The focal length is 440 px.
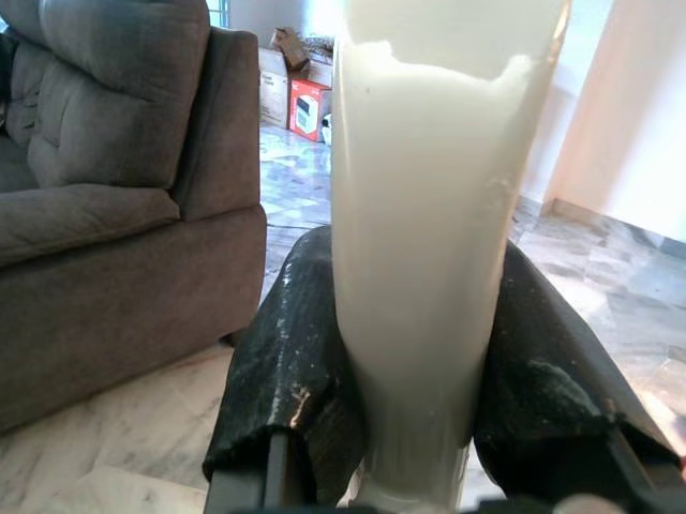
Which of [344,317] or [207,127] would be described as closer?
[344,317]

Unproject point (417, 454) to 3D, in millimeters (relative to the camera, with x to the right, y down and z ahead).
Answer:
(11, 32, 66)

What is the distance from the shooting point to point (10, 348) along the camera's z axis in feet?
2.621

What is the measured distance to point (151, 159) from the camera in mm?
853

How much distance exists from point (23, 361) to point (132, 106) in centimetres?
52.4

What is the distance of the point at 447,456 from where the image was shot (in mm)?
68

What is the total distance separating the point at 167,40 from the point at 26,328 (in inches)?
23.55

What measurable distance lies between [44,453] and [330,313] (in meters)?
1.161

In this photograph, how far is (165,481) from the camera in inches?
34.95

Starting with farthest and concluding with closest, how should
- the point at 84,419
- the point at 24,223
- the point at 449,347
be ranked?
the point at 84,419 > the point at 24,223 > the point at 449,347

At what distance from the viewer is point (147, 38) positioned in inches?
31.25

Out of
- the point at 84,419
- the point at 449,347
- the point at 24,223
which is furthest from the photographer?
the point at 84,419

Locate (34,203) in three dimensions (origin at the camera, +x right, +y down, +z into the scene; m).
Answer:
(-0.571, -0.082, 0.801)

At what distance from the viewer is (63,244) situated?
79.7cm

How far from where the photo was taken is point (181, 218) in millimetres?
906

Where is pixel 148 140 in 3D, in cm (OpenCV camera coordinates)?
(-37.7, -20.9, 83.9)

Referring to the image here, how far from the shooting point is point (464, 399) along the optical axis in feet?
0.203

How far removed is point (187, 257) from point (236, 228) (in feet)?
0.413

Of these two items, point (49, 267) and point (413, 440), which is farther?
point (49, 267)

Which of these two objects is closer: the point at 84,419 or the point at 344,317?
the point at 344,317

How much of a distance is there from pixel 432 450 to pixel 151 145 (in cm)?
89.9

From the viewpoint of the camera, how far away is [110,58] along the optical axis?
821 millimetres

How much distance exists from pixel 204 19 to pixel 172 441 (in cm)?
89.7
